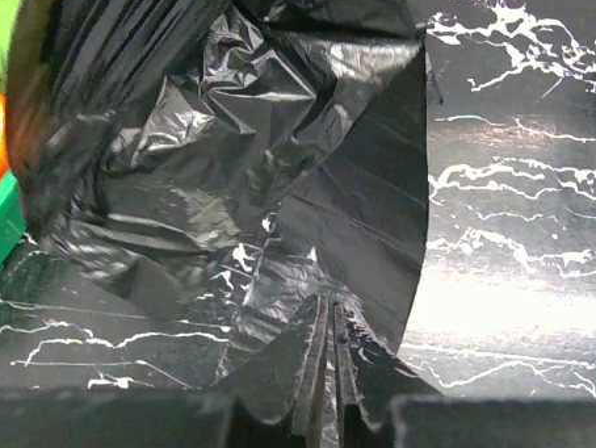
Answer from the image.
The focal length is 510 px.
Seen from the camera, the point at (582, 137) lies at a depth of 388mm.
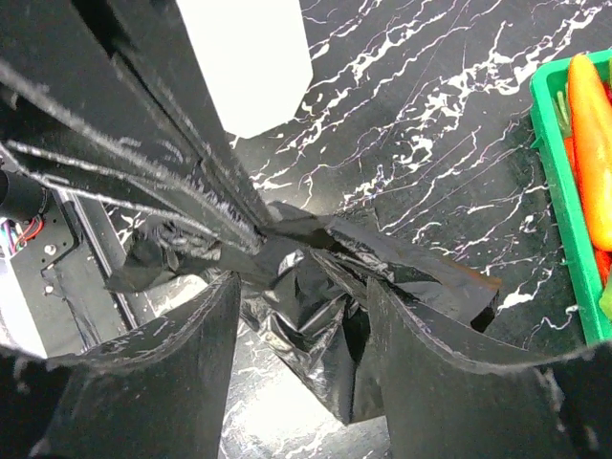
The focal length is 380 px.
Seen from the camera, the point at (578, 316) lies at a depth of 362mm.
